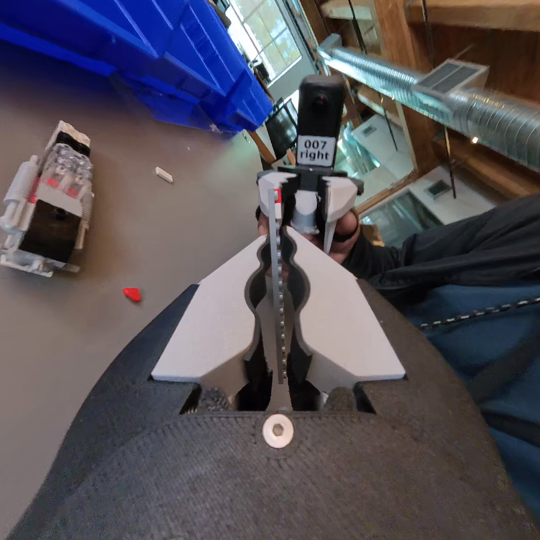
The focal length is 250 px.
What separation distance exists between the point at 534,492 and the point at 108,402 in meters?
0.27

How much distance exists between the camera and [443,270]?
295 mm

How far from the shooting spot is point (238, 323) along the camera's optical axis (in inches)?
3.14

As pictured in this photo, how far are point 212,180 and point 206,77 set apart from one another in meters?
0.21

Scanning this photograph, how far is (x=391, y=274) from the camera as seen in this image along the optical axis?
1.099 feet

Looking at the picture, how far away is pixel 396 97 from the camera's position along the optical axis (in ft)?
12.27

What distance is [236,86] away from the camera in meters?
0.42

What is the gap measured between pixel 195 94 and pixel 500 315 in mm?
452

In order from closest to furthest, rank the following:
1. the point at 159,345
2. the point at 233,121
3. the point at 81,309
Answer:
the point at 159,345 → the point at 81,309 → the point at 233,121

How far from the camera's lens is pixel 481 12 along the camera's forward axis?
241.2 centimetres

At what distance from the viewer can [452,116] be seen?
2.78 meters

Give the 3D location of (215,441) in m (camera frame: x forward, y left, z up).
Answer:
(0.051, 0.010, -0.033)

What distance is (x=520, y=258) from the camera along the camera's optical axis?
0.26 metres

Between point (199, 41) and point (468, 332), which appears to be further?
point (199, 41)

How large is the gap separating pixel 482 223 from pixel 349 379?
39.4 centimetres

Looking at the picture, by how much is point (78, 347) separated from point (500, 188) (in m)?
5.19

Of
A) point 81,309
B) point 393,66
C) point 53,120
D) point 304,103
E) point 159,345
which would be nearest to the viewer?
point 159,345

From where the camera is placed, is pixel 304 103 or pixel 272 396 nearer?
pixel 272 396

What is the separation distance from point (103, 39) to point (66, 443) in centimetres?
24.8

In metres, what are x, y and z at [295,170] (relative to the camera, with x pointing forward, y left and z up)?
(0.243, -0.026, 0.098)

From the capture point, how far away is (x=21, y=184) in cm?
11.3

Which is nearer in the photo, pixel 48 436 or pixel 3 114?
pixel 48 436

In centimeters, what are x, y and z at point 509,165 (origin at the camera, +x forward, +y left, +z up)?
(352.4, -351.1, 153.7)
